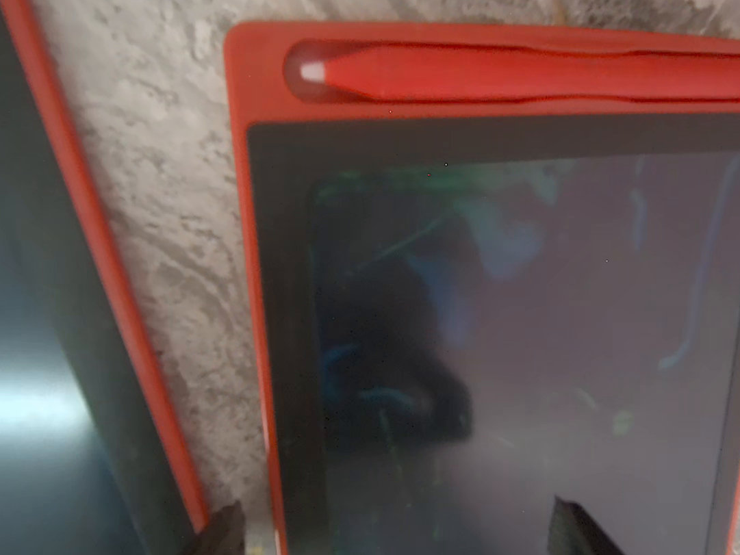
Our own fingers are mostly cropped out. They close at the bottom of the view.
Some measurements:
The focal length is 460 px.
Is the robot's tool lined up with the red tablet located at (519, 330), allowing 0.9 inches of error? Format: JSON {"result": false}
